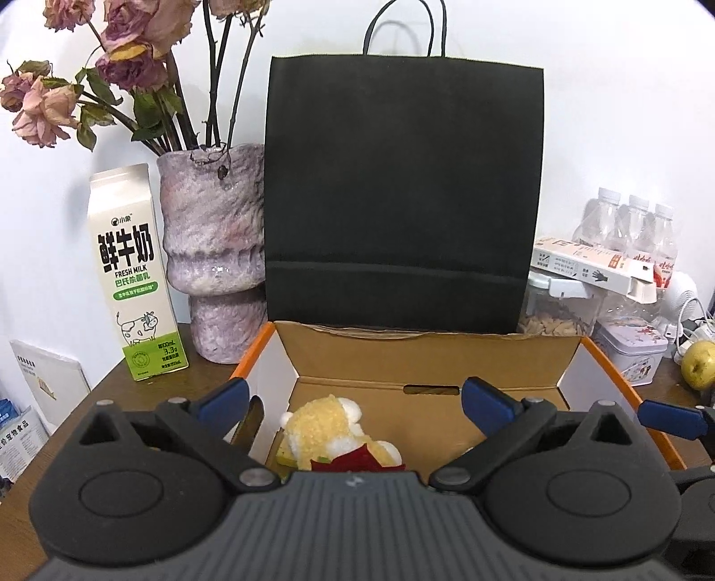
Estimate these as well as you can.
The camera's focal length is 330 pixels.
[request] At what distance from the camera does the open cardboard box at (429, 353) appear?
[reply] 31.6 cm
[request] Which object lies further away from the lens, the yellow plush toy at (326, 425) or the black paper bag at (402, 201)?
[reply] the black paper bag
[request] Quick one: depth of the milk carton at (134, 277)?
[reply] 28.8 cm
